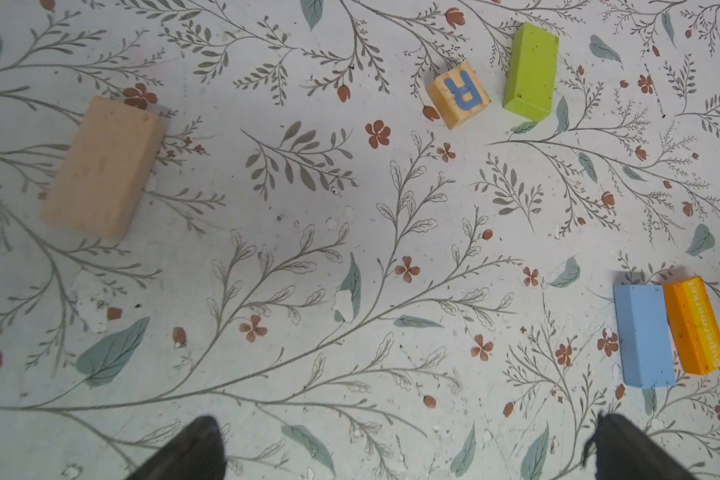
With the camera turning rightward, would whatever is at the centre of the current view leave the shot later or earlier than the tan block seen at (104,170)?
Answer: later
Which direction should the tan block seen at (104,170) be pushed, away from the camera or toward the camera, so it ends up the same distance from the lens as the lime-green block seen at (530,85)?
Answer: away from the camera
To look directly at the blue block seen at (640,300), should a person sharing the camera's viewpoint turn left or right?
Answer: right
With two side-by-side cameras at this spot, which would have the bigger pixel offset between views: the tan block seen at (104,170) or the lime-green block seen at (530,85)?
Answer: the tan block
If the image is read out row by row starting from the top, is the tan block seen at (104,170) reached after the blue block seen at (640,300)?
Answer: no
Suppose a straight sweep across the picture passes the lime-green block seen at (530,85) and then the tan block seen at (104,170). Does it end on the right or left side?
Answer: left
